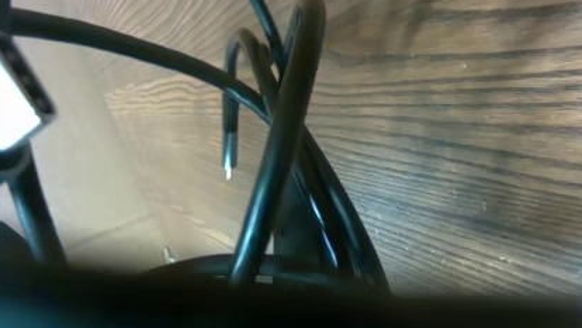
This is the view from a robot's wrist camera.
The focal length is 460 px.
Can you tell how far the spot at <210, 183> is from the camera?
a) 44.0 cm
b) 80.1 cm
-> a) 44.0 cm
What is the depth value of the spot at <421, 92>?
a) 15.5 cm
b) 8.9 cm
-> a) 15.5 cm
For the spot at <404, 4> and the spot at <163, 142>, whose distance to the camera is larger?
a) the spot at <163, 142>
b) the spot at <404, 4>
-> a) the spot at <163, 142>
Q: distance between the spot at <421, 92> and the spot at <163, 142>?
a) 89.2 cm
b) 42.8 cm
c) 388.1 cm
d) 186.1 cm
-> b) 42.8 cm
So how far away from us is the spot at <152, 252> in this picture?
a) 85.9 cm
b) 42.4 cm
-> a) 85.9 cm
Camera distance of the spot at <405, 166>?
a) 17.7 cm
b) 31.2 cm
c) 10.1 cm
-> a) 17.7 cm
